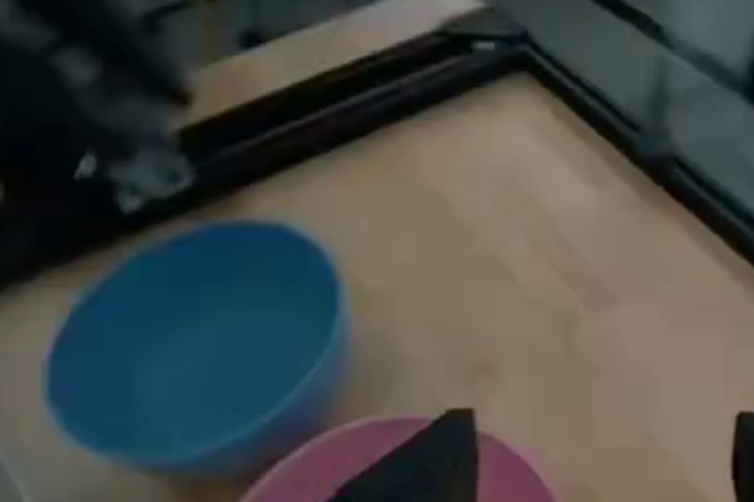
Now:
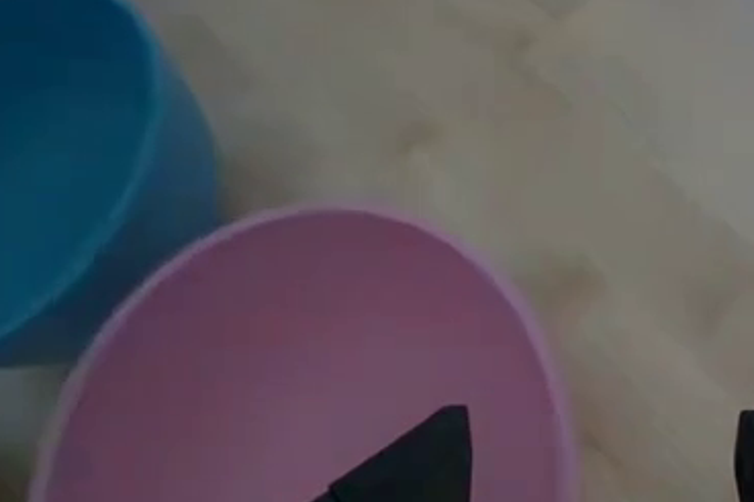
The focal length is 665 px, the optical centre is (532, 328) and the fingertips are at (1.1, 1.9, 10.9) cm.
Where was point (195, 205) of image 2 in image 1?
[326, 396]
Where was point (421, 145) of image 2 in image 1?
[491, 378]
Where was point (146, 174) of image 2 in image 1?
[322, 365]
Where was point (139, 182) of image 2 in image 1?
[317, 369]
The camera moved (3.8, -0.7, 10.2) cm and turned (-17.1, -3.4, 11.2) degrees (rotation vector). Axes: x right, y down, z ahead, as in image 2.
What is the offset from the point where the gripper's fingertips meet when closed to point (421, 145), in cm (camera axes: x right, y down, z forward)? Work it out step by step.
Match in image 1: (491, 378)
Lens distortion: small
Corrected for the turn = (491, 378) rotated by (17.1, 3.4, -11.2) degrees = (521, 182)
Parallax in x = 521 - 421 = 100 px
Pixels from centre = 521 - 532 = -11 px
Depth = (focal length × move right - pixels from centre × move ahead) / parallax = (665 × 3.8 - (-11) × 10.2) / 100 = (2527 - (-112.2)) / 100 = 2639.2 / 100 = 26.4 cm
Right of the camera = (x - centre x) × depth / focal length = (421 - 532) × 26.4 / 665 = -4.4 cm
Down from the camera = (y - centre y) × depth / focal length = (145 - 328) × 26.4 / 665 = -7.3 cm
From the fingertips = (right, down, depth) - fingertips = (-4.4, -7.3, 26.4) - (1.1, 1.9, 10.9) = (-5.5, -9.2, 15.5) cm
Between the fingers? no
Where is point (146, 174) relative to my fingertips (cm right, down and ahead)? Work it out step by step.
Match in image 1: (322, 365)
Lens distortion: small
Corrected for the turn = (322, 365) rotated by (17.1, 3.4, -11.2) degrees = (353, 203)
Parallax in x = 353 - 146 = 207 px
Pixels from centre = 353 - 532 = -179 px
Depth = (focal length × move right - pixels from centre × move ahead) / parallax = (665 × 3.8 - (-179) × 10.2) / 207 = (2527 - (-1825.8)) / 207 = 4352.8 / 207 = 21.0 cm
Right of the camera ≈ -12.3 cm
Down from the camera ≈ -4.9 cm
From the fingertips = (right, down, depth) - fingertips = (-12.3, -4.9, 21.0) - (1.1, 1.9, 10.9) = (-13.4, -6.8, 10.1) cm
Between the fingers? no
